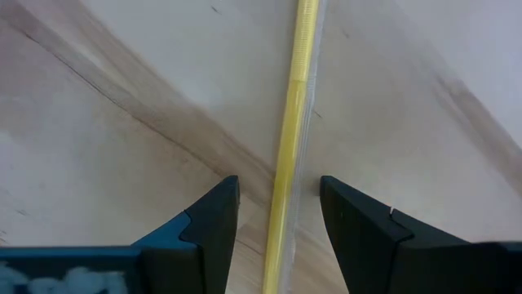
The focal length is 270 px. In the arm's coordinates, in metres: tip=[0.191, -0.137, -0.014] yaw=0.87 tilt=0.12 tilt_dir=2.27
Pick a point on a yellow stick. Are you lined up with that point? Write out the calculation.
Yellow stick: pixel (303, 48)
Going straight down, the gripper lands at: (285, 190)
Offset right in the image ≈ 0.004 m
Offset up in the image ≈ 0.054 m
Image right, in the arm's axes = (cos(yaw), sin(yaw)) = (cos(0.87), sin(0.87)) = (0.645, 0.764)
Image up, in the arm's axes = (-sin(yaw), cos(yaw)) = (-0.764, 0.645)
Move = offset right × image right + offset up × image up = 0.004 × (0.645, 0.764) + 0.054 × (-0.764, 0.645) = (-0.039, 0.038) m
Target = tip + move = (0.191, -0.137) + (-0.039, 0.038) = (0.152, -0.099) m
Distance to move = √((-0.039)² + 0.038²) = 0.054 m
Lined up (within 0.02 m)? 0.054 ≥ 0.02, so no
